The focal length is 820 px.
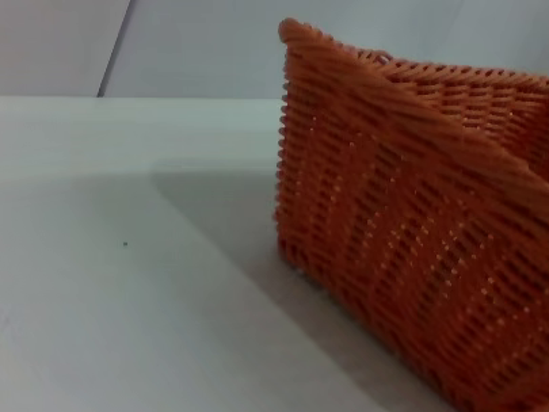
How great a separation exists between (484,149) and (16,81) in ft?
0.80

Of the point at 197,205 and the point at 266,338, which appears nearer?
the point at 266,338

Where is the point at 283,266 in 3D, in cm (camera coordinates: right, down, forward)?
(0.4, 2.7, 37.3)

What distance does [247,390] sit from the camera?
279 mm

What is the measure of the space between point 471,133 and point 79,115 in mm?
226

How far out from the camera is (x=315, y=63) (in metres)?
0.33

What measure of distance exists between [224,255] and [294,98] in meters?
0.07

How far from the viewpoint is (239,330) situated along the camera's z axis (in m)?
0.31

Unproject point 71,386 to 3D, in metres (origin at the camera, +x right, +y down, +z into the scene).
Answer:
(-0.060, 0.054, 0.244)

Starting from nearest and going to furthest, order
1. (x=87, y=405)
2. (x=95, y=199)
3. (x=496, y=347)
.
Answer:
(x=87, y=405), (x=496, y=347), (x=95, y=199)

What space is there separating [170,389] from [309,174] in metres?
0.12

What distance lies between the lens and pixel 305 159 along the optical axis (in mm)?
347

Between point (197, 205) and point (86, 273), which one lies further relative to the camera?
point (197, 205)

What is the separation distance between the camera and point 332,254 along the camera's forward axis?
348 millimetres

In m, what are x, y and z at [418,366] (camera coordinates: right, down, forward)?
(0.056, 0.063, 0.328)

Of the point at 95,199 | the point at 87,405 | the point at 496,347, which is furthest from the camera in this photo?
the point at 95,199

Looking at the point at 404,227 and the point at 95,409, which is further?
the point at 404,227

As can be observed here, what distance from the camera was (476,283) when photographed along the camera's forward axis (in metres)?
0.29

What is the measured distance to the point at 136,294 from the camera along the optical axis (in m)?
0.30

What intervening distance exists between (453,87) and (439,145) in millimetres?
191

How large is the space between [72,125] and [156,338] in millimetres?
170

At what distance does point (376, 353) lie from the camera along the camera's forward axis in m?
0.34

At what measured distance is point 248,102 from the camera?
574 mm
